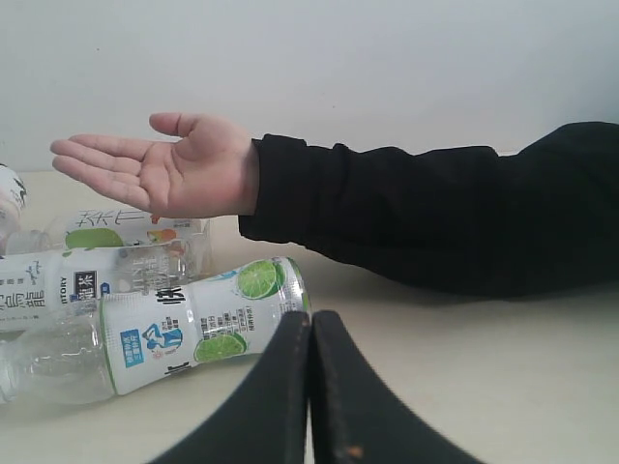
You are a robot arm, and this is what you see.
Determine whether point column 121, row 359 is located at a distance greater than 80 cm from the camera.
No

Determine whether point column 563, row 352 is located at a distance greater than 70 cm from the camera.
No

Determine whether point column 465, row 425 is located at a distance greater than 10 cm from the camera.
Yes

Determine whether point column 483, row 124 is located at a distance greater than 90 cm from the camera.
No

